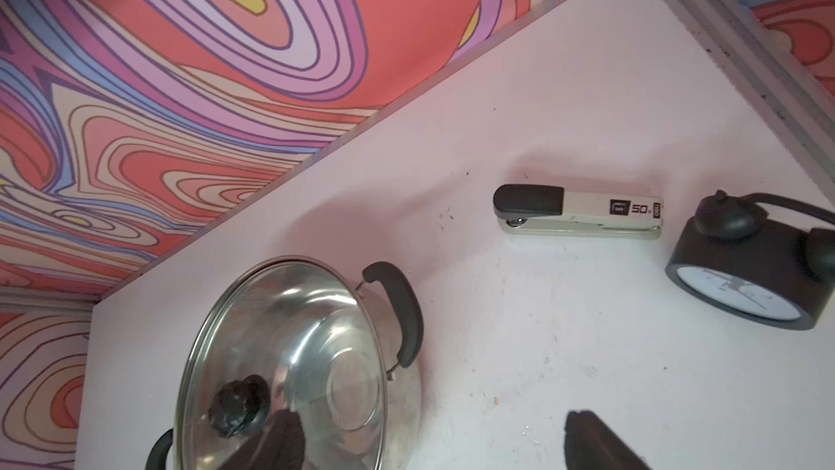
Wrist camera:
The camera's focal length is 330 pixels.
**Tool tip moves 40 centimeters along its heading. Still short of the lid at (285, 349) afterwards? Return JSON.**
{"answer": false}

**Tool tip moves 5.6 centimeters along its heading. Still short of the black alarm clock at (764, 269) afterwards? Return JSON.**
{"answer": true}

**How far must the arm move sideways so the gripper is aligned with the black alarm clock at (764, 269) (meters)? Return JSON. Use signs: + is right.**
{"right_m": 0.20}

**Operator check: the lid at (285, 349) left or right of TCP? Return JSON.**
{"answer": "left"}

